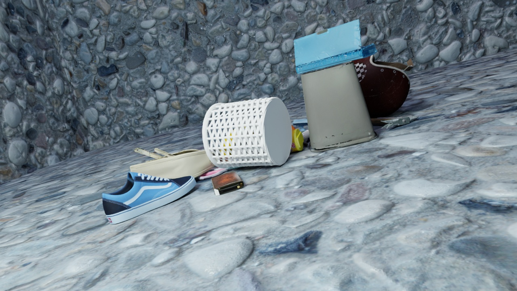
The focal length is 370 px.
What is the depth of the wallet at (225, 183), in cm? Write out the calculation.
Opposite edges: (213, 190), (243, 181)
Real span ~ 7.7 cm
Span in pixels = sqrt((243 - 213)**2 + (190 - 181)**2) = 31 px
Distance from the camera = focal length * real span / span in pixels = 370 * 7.7 / 31 = 91.9 cm
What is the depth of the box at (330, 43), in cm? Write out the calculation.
Opposite edges: (295, 69), (374, 45)
Real span ~ 24.2 cm
Span in pixels = sqrt((374 - 295)**2 + (69 - 45)**2) = 83 px
Distance from the camera = focal length * real span / span in pixels = 370 * 24.2 / 83 = 107.9 cm
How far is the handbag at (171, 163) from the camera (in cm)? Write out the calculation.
Opposite edges: (131, 165), (212, 167)
Real span ~ 24.6 cm
Span in pixels = sqrt((212 - 131)**2 + (167 - 165)**2) = 81 px
Distance from the camera = focal length * real span / span in pixels = 370 * 24.6 / 81 = 112.4 cm
